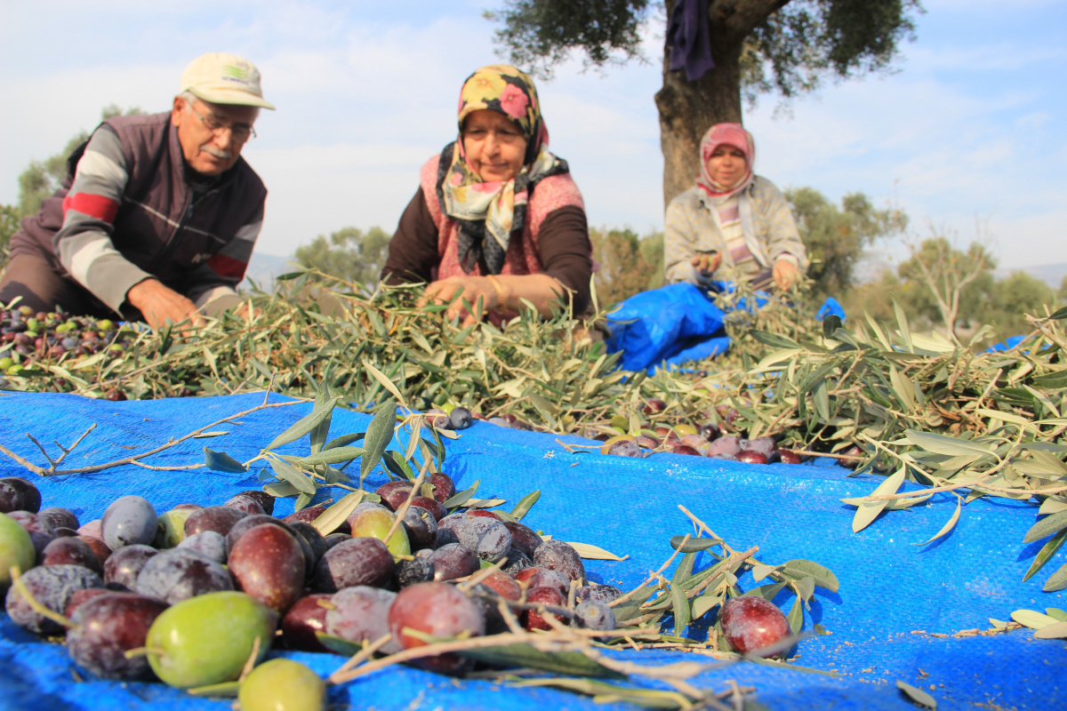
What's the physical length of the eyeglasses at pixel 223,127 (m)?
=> 0.16
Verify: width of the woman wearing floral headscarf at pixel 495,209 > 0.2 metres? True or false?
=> true
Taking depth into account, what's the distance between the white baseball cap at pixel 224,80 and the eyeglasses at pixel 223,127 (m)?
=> 0.10
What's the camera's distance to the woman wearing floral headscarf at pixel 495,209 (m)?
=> 1.68
